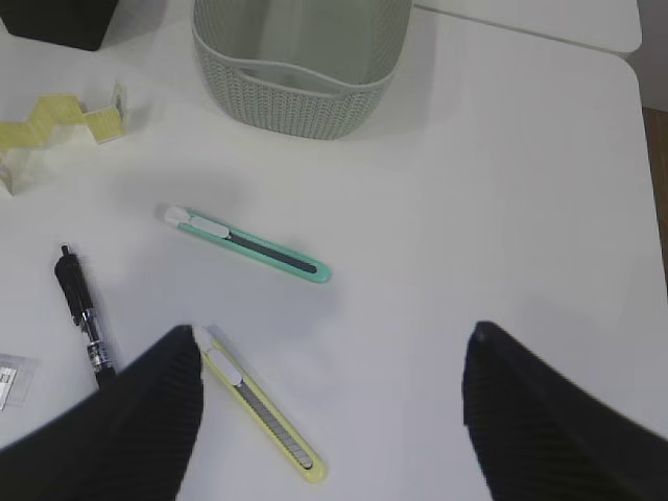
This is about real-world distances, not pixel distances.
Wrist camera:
- Any idea how far point (474,314) is from point (28,283)?
- 12.6 inches
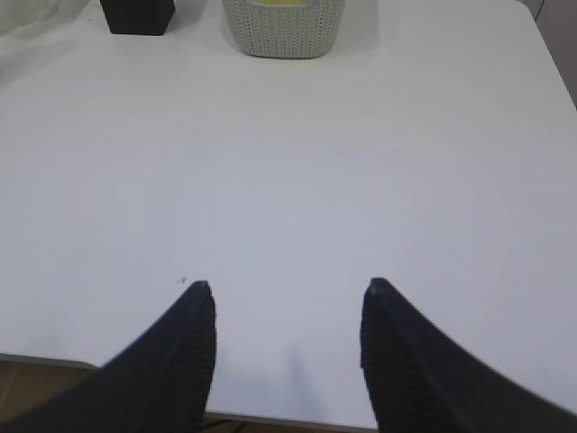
- Any idea how far point (55,287) is from point (51,61)?
- 13.1 inches
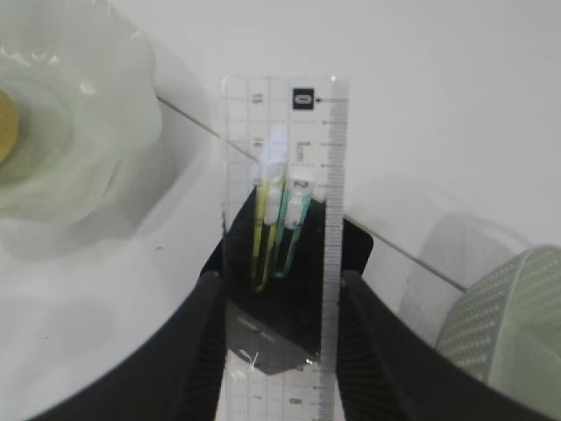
- Any idea how far point (437,210) is from point (456,194)?
- 1.2 inches
